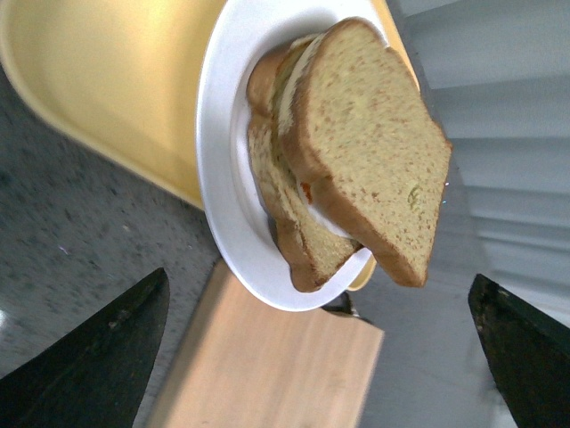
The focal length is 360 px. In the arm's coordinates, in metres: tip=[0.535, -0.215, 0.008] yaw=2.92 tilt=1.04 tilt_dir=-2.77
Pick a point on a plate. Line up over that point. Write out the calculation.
Plate: at (250, 27)
Where the gripper would land: (123, 252)
Offset right in the image ~ 0.030 m
Offset up in the image ~ 0.100 m
Image right, in the arm's axes = (cos(yaw), sin(yaw)) = (cos(2.92), sin(2.92)) = (-0.976, 0.220)
Image up, in the arm's axes = (-sin(yaw), cos(yaw)) = (-0.220, -0.976)
Move = offset right * image right + offset up * image up = 0.030 * (-0.976, 0.220) + 0.100 * (-0.220, -0.976) = (-0.051, -0.091) m
New position = tip + move = (0.535, -0.215) + (-0.051, -0.091) = (0.484, -0.306) m
Distance to move = sqrt((-0.051)**2 + (-0.091)**2) = 0.104 m
Already lined up (within 0.02 m)? 0.104 >= 0.02, so no
